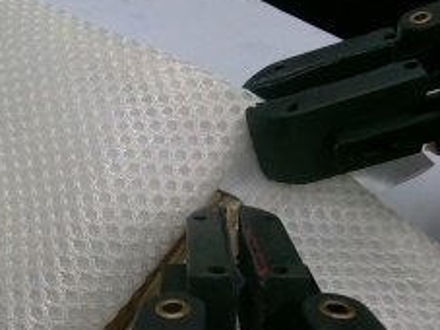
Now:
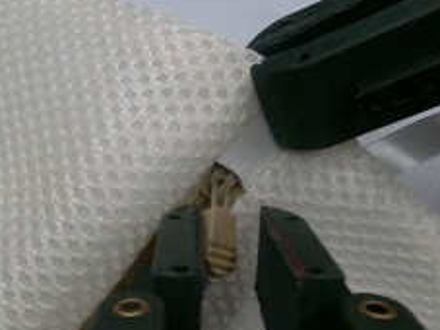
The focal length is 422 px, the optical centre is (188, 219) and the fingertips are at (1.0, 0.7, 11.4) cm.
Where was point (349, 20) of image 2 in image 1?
[334, 76]
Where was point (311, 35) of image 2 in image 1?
[299, 85]
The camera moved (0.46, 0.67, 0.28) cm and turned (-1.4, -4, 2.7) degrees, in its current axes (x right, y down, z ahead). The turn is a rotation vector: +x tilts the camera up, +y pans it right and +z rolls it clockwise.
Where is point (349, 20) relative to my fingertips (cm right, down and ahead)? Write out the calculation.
Same point in image 1: (334, 76)
Lens distortion: small
With the camera's turn undone = (334, 76) rotated by (1.4, 4, -2.7) degrees = (362, 53)
Parallax in y = 53 - 20 = 33 px
Pixels from centre = 53 - 219 = -166 px
Depth = (focal length * move down - pixels from centre * move ahead) / parallax = (422 * 0.67 - (-166) * 0.28) / 33 = (282.74 - (-46.48)) / 33 = 329.22 / 33 = 10.0 cm
Right of the camera = (x - centre x) * depth / focal length = (349 - 188) * 10.0 / 422 = 3.8 cm
Down from the camera = (y - centre y) * depth / focal length = (20 - 219) * 10.0 / 422 = -4.7 cm
Offset = (right, down, depth) - fingertips = (3.8, -4.7, 10.0) - (1.0, 0.7, 11.4) = (2.8, -5.4, -1.4) cm
Would closing now pinch that exact spot? no
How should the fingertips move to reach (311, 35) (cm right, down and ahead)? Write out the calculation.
Same point in image 1: (299, 85)
Lens distortion: small
With the camera's turn undone = (299, 85) rotated by (1.4, 4, -2.7) degrees = (325, 65)
Parallax in y = 65 - 35 = 30 px
Pixels from centre = 65 - 219 = -154 px
Depth = (focal length * move down - pixels from centre * move ahead) / parallax = (422 * 0.67 - (-154) * 0.28) / 30 = (282.74 - (-43.12)) / 30 = 325.86 / 30 = 10.9 cm
Right of the camera = (x - centre x) * depth / focal length = (311 - 188) * 10.9 / 422 = 3.2 cm
Down from the camera = (y - centre y) * depth / focal length = (35 - 219) * 10.9 / 422 = -4.8 cm
Offset = (right, down, depth) - fingertips = (3.2, -4.8, 10.9) - (1.0, 0.7, 11.4) = (2.2, -5.5, -0.5) cm
Would closing now pinch that exact spot? no
